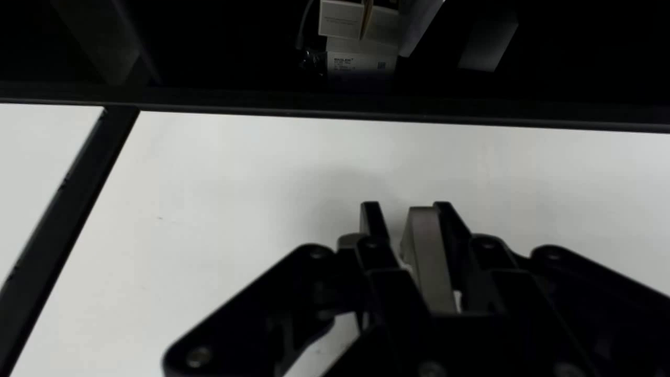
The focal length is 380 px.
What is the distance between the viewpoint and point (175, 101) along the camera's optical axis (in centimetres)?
24.3

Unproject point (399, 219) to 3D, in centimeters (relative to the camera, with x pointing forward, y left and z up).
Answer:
(19.6, -3.2, -1.5)

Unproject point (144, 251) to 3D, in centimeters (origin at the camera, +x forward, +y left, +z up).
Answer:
(18.5, 9.3, -3.0)

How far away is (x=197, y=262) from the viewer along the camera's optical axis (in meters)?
0.182

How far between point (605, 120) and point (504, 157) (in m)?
0.071

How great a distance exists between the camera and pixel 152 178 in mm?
211

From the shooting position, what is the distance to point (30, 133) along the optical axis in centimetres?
22.9

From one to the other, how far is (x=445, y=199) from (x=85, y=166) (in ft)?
0.653

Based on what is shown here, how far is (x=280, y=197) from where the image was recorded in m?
0.204

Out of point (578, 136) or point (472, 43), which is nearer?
point (578, 136)

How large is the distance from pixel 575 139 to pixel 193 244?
8.76 inches

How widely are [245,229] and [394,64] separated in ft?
1.279

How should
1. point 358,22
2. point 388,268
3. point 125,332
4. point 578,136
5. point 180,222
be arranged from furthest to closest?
point 358,22, point 578,136, point 180,222, point 125,332, point 388,268

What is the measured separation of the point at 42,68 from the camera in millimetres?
576

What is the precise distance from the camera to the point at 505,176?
0.212m

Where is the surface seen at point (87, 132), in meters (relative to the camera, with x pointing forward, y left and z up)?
(0.230, 0.149, 0.034)

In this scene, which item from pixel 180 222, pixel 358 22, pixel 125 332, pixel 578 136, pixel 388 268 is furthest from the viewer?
pixel 358 22

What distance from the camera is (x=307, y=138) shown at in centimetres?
22.8

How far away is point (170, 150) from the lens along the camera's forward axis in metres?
0.223

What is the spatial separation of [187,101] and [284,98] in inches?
2.42

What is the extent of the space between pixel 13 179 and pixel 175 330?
13.4cm

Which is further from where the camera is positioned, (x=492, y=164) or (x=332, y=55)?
(x=332, y=55)

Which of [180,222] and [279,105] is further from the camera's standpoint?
[279,105]
